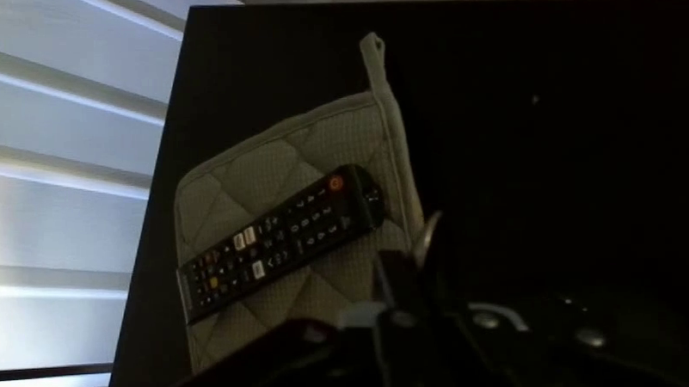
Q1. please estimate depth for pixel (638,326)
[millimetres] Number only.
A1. 303

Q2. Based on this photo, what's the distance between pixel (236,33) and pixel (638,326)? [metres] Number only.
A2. 0.354

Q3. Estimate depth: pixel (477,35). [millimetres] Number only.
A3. 379

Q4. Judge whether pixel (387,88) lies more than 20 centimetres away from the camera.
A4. yes

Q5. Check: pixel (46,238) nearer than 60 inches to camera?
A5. yes

